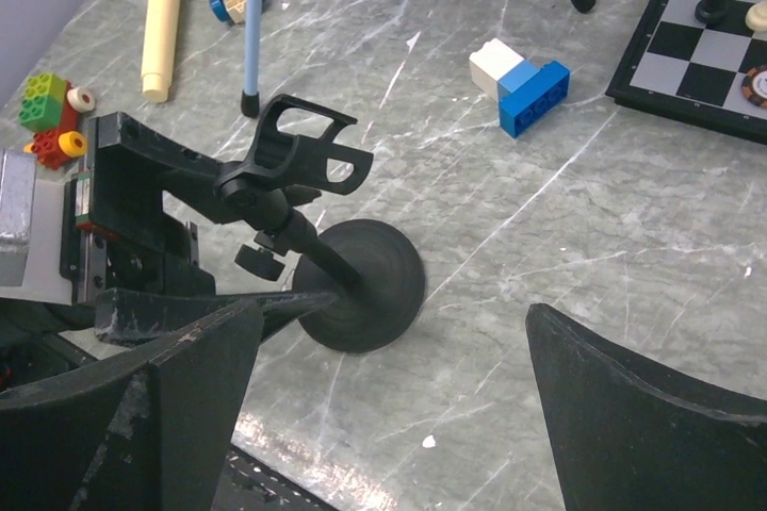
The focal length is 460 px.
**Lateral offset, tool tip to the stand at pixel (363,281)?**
Left: 0.031 meters

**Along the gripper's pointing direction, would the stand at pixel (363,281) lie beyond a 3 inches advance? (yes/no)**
Yes

